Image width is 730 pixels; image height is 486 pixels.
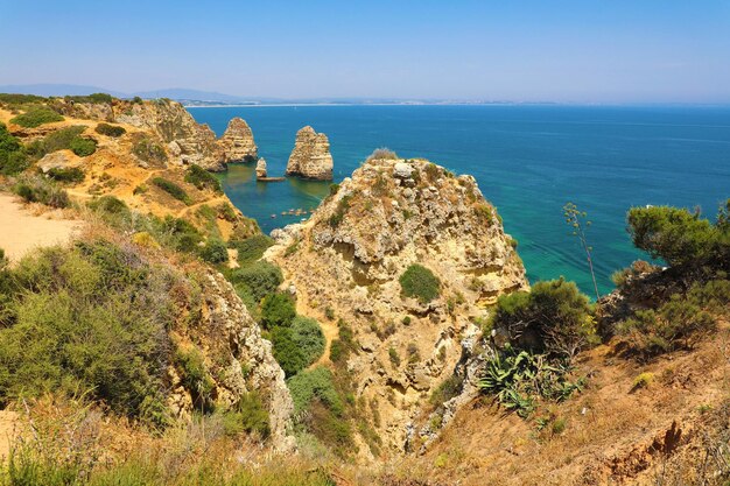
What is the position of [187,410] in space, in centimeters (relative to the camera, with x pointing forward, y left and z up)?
(869, 375, -354)

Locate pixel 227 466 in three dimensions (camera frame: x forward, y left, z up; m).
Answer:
(6.17, 2.05, -3.35)

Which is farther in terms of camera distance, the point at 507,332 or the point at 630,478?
the point at 507,332

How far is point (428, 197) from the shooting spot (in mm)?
25109

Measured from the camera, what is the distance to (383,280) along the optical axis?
22531mm

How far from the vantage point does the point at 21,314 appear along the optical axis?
710 centimetres

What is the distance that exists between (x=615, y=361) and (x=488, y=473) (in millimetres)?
5014

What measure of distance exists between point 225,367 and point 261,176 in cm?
6867

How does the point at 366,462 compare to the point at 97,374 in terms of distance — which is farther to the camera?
the point at 366,462

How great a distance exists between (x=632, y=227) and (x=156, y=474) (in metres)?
15.8

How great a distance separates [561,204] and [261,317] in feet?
165

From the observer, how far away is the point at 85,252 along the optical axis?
9.27 m

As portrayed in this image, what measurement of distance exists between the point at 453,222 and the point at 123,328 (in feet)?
67.4

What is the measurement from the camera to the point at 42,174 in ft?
94.0

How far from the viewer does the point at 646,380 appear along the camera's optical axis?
982 cm

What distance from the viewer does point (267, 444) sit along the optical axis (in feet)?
33.9

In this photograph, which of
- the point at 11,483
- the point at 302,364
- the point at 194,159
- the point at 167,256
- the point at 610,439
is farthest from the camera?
the point at 194,159

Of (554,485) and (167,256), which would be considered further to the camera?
(167,256)

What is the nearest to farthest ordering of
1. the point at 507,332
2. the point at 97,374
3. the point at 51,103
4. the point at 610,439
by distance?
1. the point at 97,374
2. the point at 610,439
3. the point at 507,332
4. the point at 51,103

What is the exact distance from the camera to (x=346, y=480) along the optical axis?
7.28m

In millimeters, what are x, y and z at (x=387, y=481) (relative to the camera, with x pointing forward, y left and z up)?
(8305, -458, -4814)

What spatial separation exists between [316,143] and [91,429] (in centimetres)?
7341
